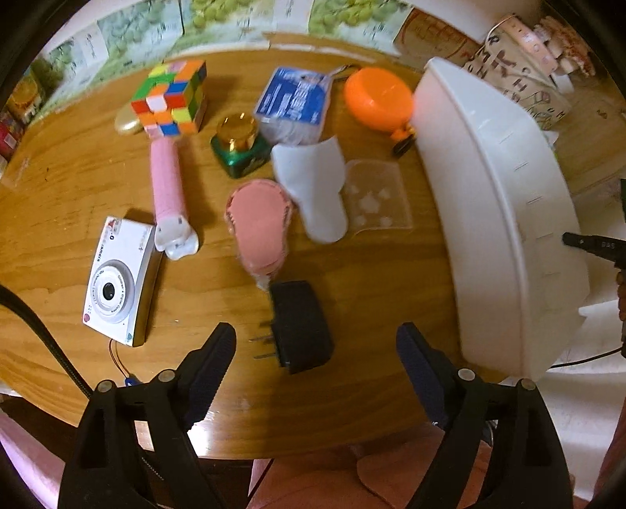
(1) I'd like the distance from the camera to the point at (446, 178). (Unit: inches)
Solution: about 7.2 inches
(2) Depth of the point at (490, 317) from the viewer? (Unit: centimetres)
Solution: about 15.1 centimetres
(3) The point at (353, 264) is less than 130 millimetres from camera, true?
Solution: no
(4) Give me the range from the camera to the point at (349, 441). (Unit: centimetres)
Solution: about 16.1 centimetres
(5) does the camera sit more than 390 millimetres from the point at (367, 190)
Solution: no
